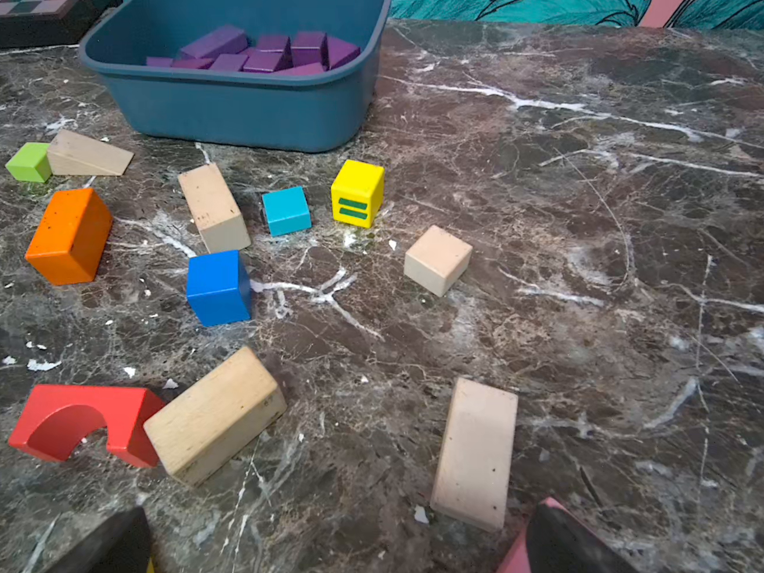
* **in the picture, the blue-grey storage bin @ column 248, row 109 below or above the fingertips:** above
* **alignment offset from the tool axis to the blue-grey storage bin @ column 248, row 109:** left: 6.6 cm; up: 8.3 cm
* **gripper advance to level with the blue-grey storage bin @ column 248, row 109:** 27.0 cm
